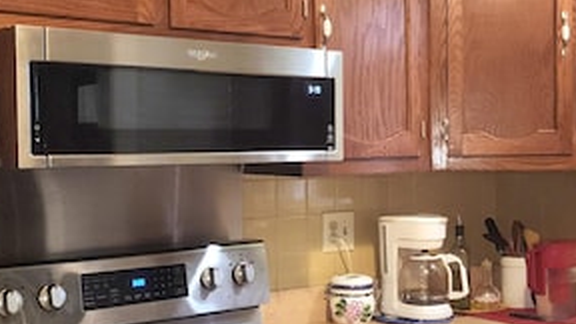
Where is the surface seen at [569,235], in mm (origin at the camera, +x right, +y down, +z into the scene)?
(872, 227, 2603)

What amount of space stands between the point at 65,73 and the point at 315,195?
98 cm

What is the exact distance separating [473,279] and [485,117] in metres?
0.55

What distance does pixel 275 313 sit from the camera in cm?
231

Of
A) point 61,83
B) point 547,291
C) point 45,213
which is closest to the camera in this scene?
point 61,83

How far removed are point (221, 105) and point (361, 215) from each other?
0.84 m

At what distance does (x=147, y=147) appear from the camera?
170 cm

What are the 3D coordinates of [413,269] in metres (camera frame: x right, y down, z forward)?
(0.36, 0.30, 2.40)

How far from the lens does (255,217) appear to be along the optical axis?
229 cm

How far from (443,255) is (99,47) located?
116 centimetres

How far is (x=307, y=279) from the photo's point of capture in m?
2.39

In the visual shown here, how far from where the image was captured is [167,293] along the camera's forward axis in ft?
6.72

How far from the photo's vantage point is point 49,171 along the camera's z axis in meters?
1.94

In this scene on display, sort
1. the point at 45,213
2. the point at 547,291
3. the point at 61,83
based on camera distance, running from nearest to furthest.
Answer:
the point at 61,83 < the point at 45,213 < the point at 547,291

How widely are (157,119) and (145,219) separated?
427mm

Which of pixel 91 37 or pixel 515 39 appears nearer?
pixel 91 37

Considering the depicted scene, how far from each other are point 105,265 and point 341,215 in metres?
0.76

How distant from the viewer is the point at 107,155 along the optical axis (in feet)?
5.40

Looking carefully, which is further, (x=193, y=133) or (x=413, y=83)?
(x=413, y=83)

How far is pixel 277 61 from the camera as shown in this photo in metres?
1.86

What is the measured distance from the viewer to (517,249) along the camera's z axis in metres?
2.57

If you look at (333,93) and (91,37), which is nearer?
(91,37)

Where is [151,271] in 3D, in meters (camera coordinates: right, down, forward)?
(-0.32, 0.26, 2.03)
